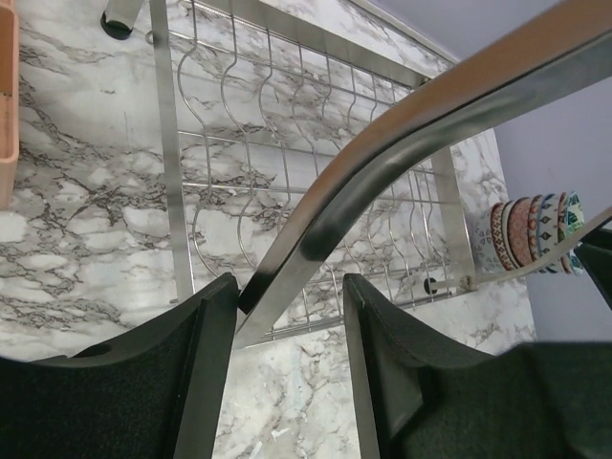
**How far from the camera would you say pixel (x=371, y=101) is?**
20.8 inches

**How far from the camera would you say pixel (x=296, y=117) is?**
16.8 inches

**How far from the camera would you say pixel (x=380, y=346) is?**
3.2 inches

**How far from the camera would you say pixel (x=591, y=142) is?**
27.7 inches

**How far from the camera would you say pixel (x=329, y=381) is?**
15.0 inches

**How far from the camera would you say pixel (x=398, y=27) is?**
24.5 inches

